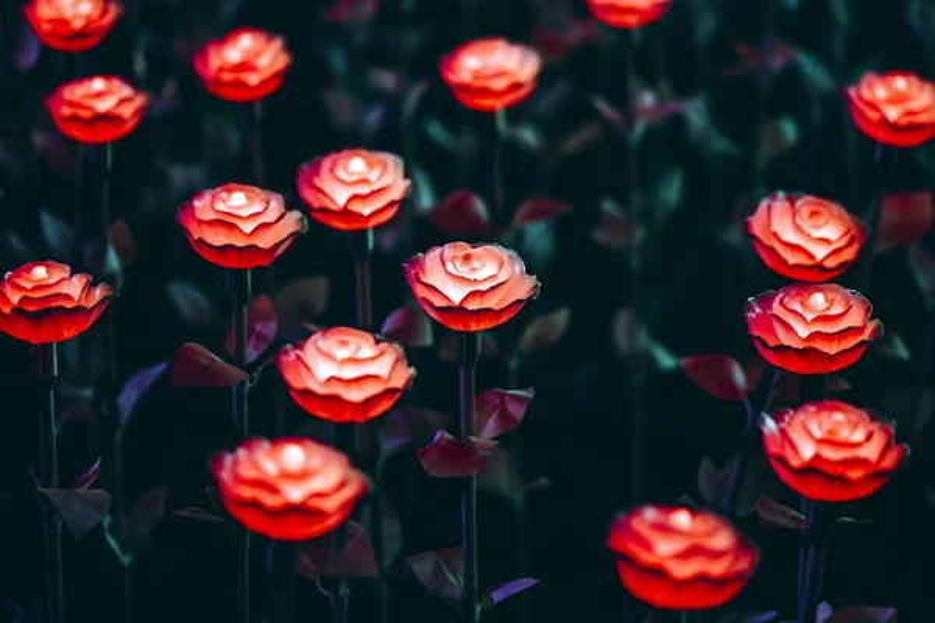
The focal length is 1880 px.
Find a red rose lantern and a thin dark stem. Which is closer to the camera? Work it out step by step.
Red rose lantern: at (287, 486), depth: about 106.7 cm
Thin dark stem: at (635, 278), depth: about 159.8 cm
Compare the depths: 106.7 < 159.8
Answer: red rose lantern
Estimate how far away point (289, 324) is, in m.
1.40
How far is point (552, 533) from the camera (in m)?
1.54
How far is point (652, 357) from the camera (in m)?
1.61
